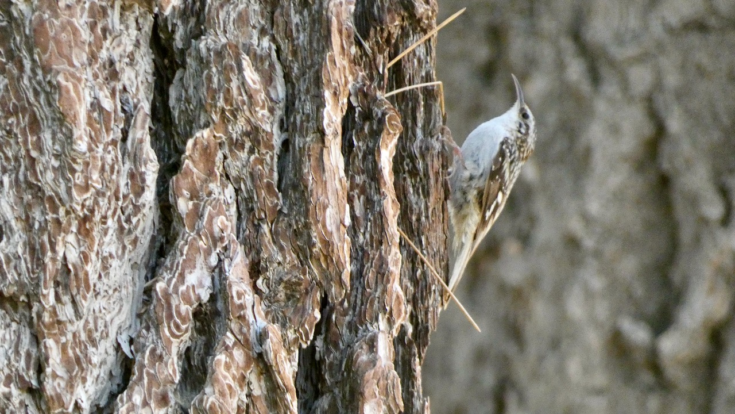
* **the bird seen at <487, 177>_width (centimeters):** 3
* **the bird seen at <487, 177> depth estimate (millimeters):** 604
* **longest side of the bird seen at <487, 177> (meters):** 0.12
